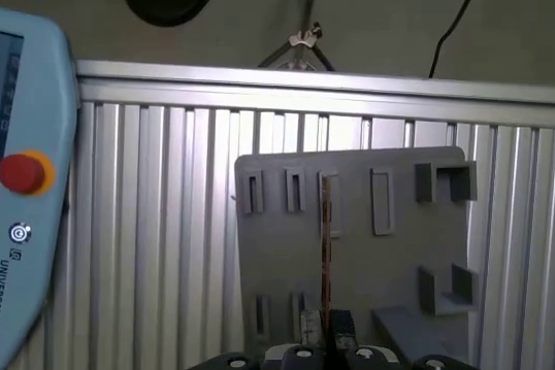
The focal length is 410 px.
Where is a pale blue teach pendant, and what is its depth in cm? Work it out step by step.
Location: (1, 205)
Endpoints: (19, 12), (19, 347)
Span in pixels = 347 - 12 = 335 px
Physical span: about 26.9 cm
Depth = focal length * physical span / span in pixels = 410 * 26.9 / 335 = 32.9 cm
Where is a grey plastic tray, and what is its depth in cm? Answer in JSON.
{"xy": [393, 246], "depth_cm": 36.6}
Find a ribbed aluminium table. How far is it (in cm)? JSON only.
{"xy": [145, 214], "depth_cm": 36.1}
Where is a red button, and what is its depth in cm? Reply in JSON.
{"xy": [23, 171], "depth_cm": 30.4}
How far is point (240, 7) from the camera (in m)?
1.125
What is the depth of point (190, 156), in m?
0.362
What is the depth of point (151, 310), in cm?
36.5
